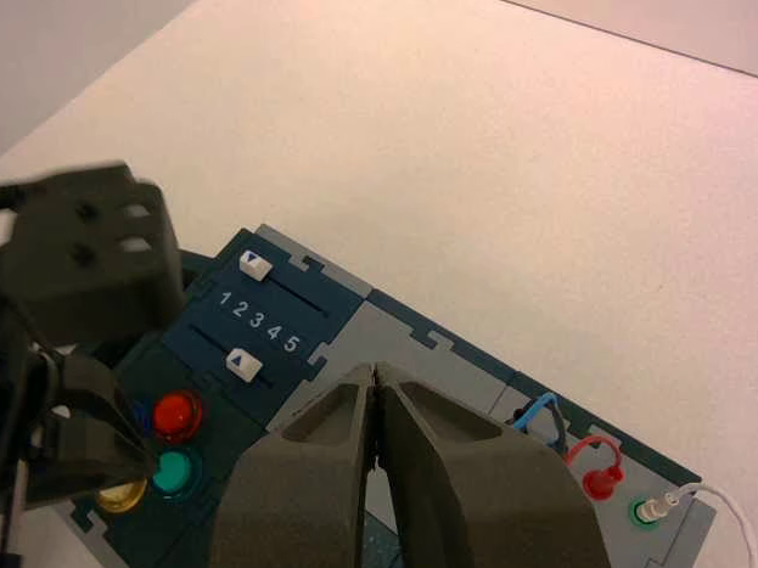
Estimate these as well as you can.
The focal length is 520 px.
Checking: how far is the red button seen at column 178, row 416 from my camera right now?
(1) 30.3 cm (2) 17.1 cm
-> 1
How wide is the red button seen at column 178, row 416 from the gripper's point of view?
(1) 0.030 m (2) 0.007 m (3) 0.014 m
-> 1
